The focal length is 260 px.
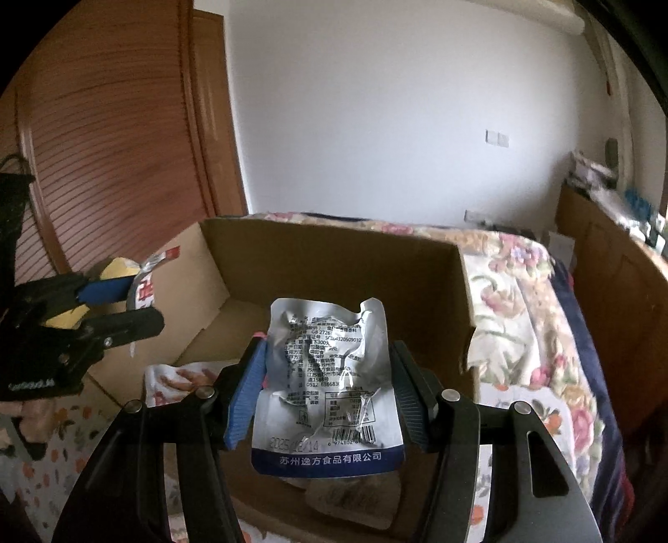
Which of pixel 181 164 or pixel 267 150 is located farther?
pixel 267 150

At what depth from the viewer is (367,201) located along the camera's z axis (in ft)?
6.031

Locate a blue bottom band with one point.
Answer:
(328, 463)

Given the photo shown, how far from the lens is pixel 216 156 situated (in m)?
1.608

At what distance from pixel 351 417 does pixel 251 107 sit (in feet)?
6.986

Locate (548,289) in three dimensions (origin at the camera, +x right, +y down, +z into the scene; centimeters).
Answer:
(79.0, 4.5, 66.6)

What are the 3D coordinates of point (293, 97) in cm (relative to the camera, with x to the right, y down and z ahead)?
(-23.9, -127.3, 150.3)

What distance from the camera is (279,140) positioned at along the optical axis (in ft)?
5.707

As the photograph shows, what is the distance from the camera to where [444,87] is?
1.172 metres

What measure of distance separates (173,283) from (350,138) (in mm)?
1673

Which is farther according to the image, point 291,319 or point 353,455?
point 291,319

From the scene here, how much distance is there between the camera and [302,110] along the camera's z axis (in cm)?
155.4

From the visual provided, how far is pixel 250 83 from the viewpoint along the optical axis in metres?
1.493

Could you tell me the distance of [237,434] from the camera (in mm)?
69

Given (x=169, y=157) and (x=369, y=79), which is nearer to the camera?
(x=169, y=157)

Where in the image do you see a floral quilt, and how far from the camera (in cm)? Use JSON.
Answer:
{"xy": [526, 301], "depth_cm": 64.4}

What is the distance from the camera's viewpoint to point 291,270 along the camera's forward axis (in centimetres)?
28.8

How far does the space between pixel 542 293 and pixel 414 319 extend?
0.749 metres

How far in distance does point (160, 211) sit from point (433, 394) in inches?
39.32
